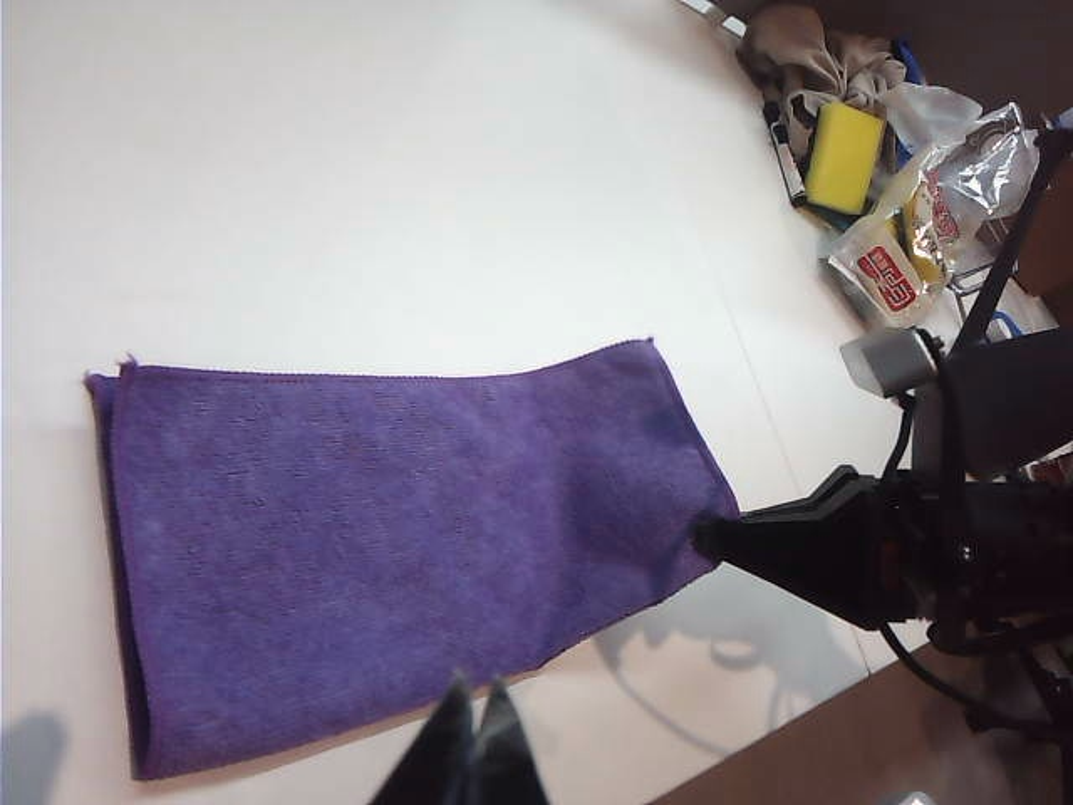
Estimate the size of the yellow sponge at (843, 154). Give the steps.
True size: about 10.6 cm
Edge pixels: (831, 209), (854, 109)
Size in the image = sqrt((854 - 831)^2 + (209 - 109)^2) = 103 px
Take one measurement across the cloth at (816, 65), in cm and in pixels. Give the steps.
True size: about 14.6 cm
Edge pixels: (764, 95), (866, 37)
Size in the image = sqrt((866 - 764)^2 + (95 - 37)^2) = 117 px
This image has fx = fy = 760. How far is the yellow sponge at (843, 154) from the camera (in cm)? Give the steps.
Distance from the camera = focal length * true size / size in the image = 760 * 10.6 / 103 = 78.2 cm
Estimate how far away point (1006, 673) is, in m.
2.353
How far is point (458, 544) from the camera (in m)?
0.351
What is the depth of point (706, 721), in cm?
43.0
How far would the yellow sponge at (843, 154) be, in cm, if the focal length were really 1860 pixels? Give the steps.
Distance from the camera = focal length * true size / size in the image = 1860 * 10.6 / 103 = 191.4 cm
